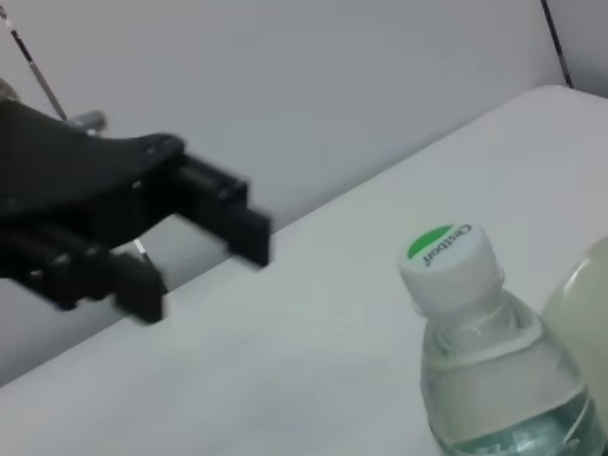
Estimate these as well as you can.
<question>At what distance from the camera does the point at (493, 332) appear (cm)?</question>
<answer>It's 34.4 cm away.</answer>
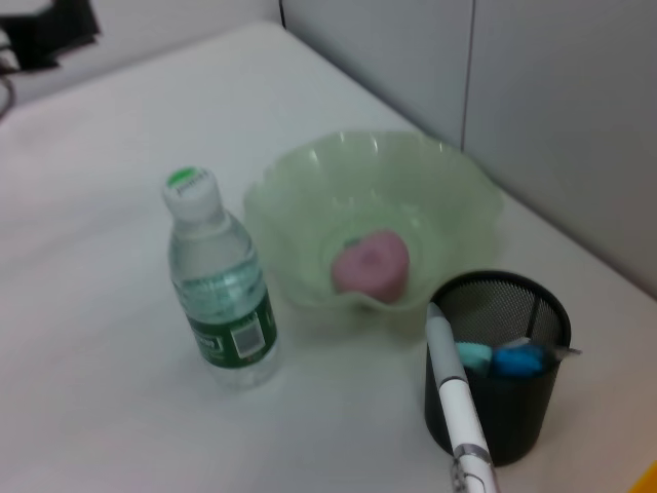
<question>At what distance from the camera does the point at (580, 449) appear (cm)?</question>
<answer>It's 42.0 cm away.</answer>
